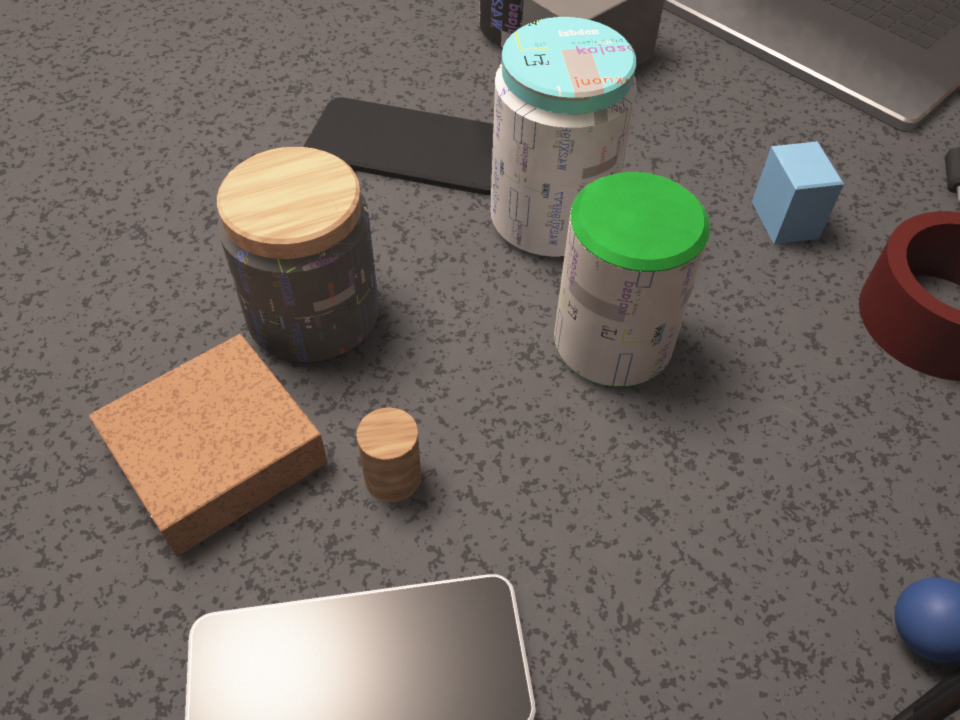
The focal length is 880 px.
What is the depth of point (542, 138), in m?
0.513
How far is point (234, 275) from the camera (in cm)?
49.5
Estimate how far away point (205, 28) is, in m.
0.750
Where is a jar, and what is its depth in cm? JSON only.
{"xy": [299, 252], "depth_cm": 46.3}
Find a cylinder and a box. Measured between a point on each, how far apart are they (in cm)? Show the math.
Cylinder: at (389, 454), depth: about 44.7 cm
Box: at (209, 442), depth: about 46.7 cm
Offset across the image: about 9.8 cm
Depth offset = 46.7 - 44.7 = 2.0 cm
Total distance = sqrt(offset across the image^2 + depth offset^2) = sqrt(9.8^2 + 2.0^2) = 10.0 cm
